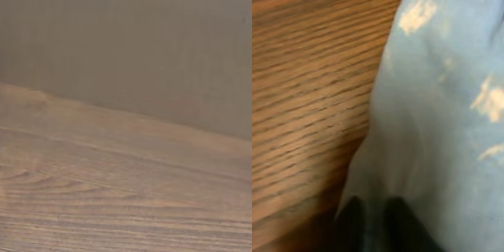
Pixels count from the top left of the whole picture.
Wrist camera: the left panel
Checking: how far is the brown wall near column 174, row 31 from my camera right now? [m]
0.563 metres.
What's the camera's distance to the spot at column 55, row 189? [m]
0.370 metres.
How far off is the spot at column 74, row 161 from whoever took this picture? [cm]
42.9 centimetres.
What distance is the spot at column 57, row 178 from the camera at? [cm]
38.7 centimetres.
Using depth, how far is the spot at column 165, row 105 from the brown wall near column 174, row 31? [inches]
5.3 inches.
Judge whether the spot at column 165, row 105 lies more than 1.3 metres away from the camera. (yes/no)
No.
